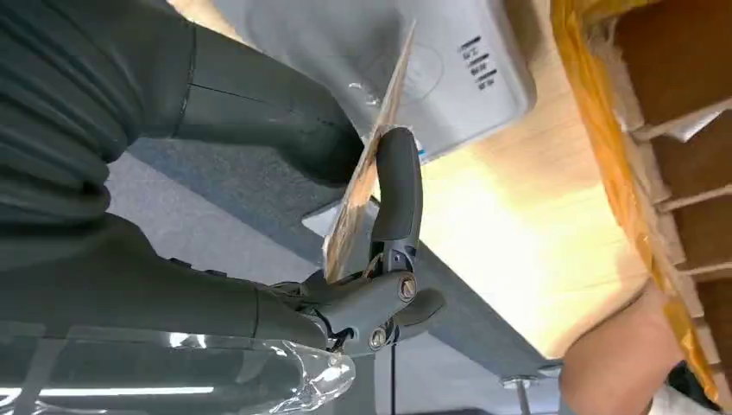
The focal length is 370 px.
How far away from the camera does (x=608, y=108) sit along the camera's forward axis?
11.0 centimetres

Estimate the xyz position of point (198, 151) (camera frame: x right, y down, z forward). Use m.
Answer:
(-0.594, -0.206, 1.312)

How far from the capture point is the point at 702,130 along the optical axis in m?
0.114

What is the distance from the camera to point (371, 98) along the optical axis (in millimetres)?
159

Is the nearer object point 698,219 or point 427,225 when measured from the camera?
point 698,219

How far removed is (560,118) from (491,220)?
3.71 inches

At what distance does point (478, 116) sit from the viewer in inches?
6.43

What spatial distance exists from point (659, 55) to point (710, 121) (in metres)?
0.027

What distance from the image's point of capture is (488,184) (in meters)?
0.242

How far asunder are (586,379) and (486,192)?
34.6cm

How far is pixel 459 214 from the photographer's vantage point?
26.8 cm

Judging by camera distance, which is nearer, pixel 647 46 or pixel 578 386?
pixel 647 46

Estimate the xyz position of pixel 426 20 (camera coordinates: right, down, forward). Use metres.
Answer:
(0.021, -0.067, 0.132)

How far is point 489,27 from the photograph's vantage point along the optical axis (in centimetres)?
13.3

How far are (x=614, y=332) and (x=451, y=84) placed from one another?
392 mm

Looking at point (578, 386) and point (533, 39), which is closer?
point (533, 39)

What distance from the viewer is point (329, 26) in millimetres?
137
